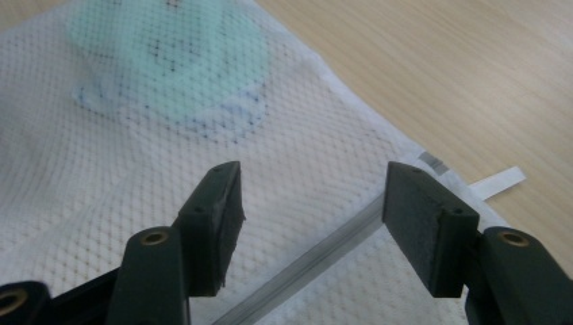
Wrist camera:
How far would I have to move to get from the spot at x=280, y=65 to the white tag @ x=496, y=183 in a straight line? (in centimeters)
Straight-line distance, the spot at x=280, y=65 to the white tag @ x=496, y=183: 17cm.
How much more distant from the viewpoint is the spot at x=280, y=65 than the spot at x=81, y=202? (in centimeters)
From the camera, the spot at x=280, y=65 is more distant than the spot at x=81, y=202 by 4cm.
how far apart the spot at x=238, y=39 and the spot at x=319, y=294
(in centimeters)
In the real scene, the spot at x=238, y=39 and the spot at x=319, y=294 are separated by 18cm, point to point.
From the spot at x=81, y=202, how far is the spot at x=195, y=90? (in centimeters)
The estimated distance from the spot at x=195, y=90 to the spot at x=81, y=202 is 10cm.
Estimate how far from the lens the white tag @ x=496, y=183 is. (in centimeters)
In this image, the depth of the white tag @ x=496, y=183 is roughly 18cm.
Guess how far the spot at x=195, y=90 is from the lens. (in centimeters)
The spot at x=195, y=90 sits 20cm from the camera.
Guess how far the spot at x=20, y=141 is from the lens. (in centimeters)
From the viewpoint of this photo, the spot at x=20, y=141 is 20cm away.
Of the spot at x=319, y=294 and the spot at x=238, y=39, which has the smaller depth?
The spot at x=319, y=294 and the spot at x=238, y=39 differ in depth, and the closer of them is the spot at x=319, y=294.
